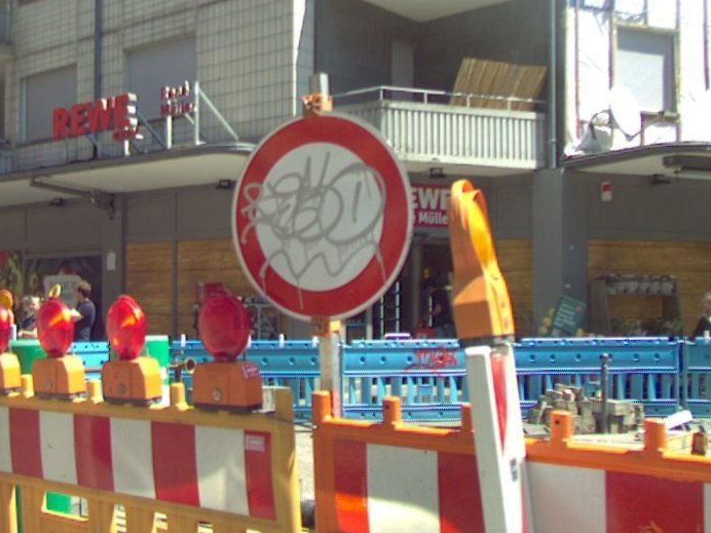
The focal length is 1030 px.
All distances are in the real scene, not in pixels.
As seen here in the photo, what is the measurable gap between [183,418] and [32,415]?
3.95 meters

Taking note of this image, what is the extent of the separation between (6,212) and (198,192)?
5107 millimetres

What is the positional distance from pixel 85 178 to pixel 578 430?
7.99 meters

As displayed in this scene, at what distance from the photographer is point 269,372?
12.3 meters

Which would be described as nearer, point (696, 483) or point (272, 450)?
point (696, 483)

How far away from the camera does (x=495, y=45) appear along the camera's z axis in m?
17.7

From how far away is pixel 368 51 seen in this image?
1710cm

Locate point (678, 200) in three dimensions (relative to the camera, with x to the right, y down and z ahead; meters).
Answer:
(4.95, -1.02, 18.20)

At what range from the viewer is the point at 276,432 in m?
12.5

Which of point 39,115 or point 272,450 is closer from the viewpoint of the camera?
point 272,450

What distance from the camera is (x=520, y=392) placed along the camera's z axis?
13.4m

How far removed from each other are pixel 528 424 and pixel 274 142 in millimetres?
5371

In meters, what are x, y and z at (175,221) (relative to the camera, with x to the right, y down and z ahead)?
(-3.02, -0.74, 17.19)

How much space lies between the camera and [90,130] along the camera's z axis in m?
15.6

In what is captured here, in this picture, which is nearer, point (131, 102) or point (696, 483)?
point (696, 483)

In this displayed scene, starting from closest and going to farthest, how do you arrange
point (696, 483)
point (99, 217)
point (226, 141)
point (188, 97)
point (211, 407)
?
point (211, 407) < point (696, 483) < point (188, 97) < point (226, 141) < point (99, 217)

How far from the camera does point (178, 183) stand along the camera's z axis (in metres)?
16.3

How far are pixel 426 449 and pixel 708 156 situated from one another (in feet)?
20.6

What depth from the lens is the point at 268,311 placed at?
15855mm

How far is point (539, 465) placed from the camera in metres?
11.1

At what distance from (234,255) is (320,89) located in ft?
9.35

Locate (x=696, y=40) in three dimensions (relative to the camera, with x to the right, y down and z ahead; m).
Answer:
(5.35, -3.59, 18.69)

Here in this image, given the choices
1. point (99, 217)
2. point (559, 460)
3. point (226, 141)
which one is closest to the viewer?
point (559, 460)
